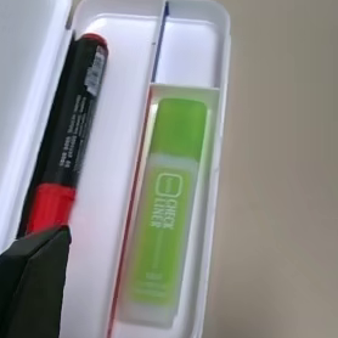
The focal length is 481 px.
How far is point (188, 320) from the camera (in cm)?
20.8
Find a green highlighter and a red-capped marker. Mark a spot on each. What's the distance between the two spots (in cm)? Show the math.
Green highlighter: at (167, 214), depth ≈ 21.6 cm
Red-capped marker: at (71, 123), depth ≈ 23.3 cm
Gap in the image plane ≈ 6.4 cm
Depth gap = 23.3 - 21.6 = 1.7 cm
Total distance = sqrt(gap in the image plane^2 + depth gap^2) = sqrt(6.4^2 + 1.7^2) = 6.6 cm
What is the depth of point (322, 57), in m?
0.268
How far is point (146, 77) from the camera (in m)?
0.261
